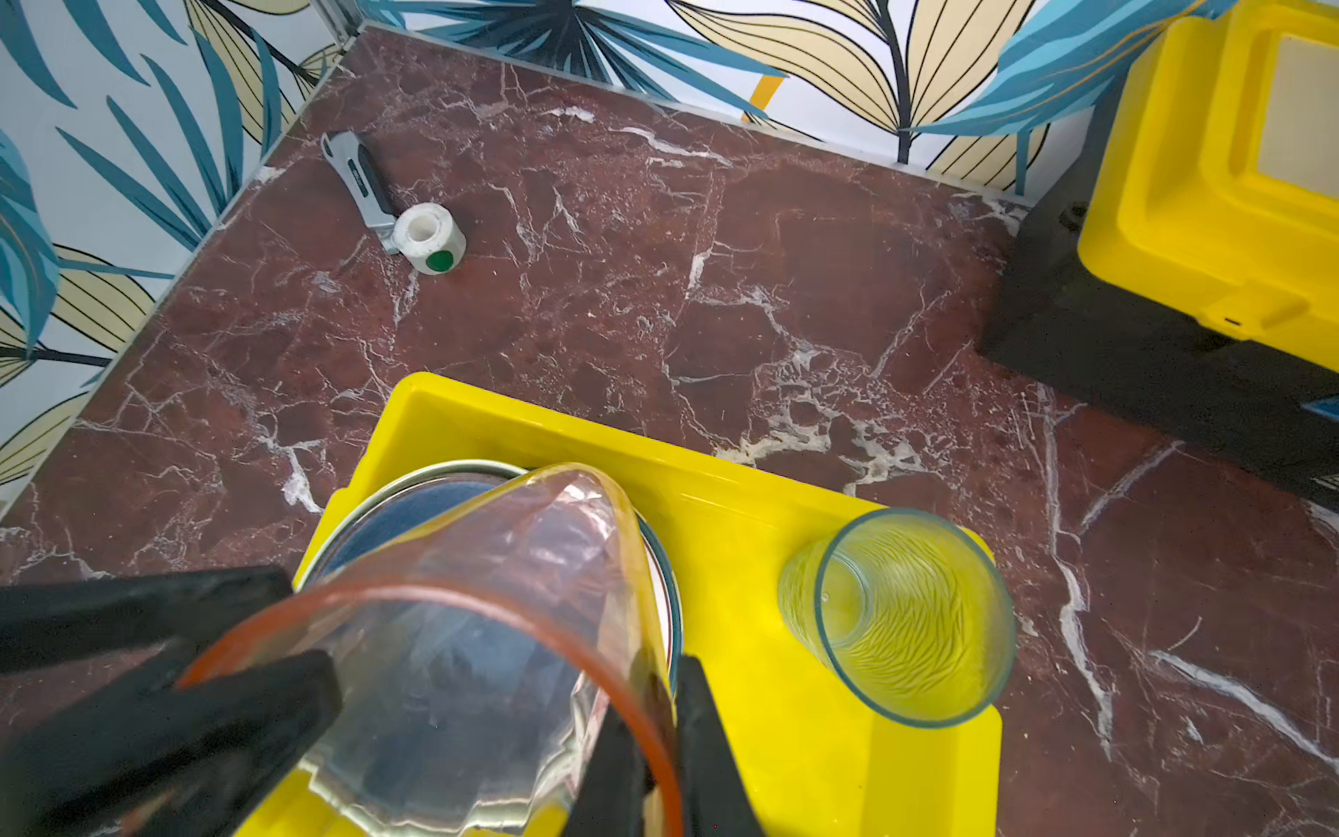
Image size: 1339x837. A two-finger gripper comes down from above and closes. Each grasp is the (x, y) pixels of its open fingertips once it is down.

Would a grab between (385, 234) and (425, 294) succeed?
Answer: No

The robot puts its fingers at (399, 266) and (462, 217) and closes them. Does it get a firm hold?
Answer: Yes

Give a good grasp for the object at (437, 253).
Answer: [[400, 269], [467, 221]]

